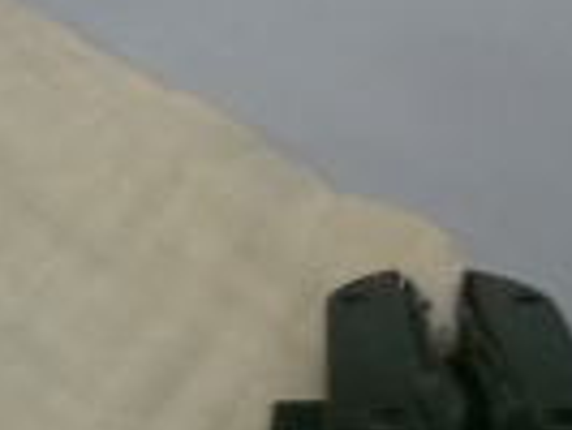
Compared with pixel (27, 371), pixel (191, 70) is farther from the lens by 4.5 cm.
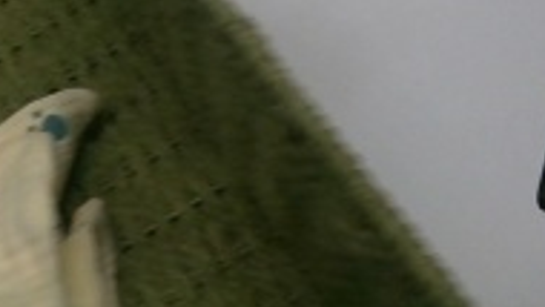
Compared with pixel (90, 251), pixel (400, 110) is farther from the lens by 4.4 cm.
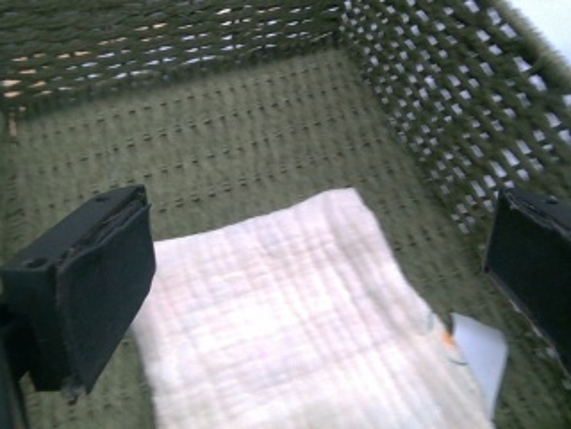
Compared with the paper tag at pixel (480, 353), pixel (382, 45) is farther from the lens by 5.4 cm.
